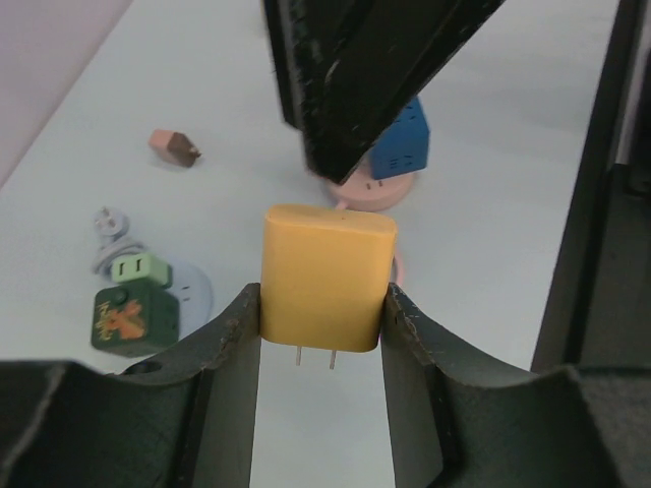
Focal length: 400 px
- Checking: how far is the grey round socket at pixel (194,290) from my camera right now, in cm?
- 41.7 centimetres.
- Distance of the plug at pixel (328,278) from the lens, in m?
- 0.124 metres.
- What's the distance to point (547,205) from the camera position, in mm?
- 412 millimetres.
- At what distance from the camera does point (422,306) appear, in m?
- 0.396 metres.
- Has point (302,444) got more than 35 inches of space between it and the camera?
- No.
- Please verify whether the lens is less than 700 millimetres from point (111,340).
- Yes.
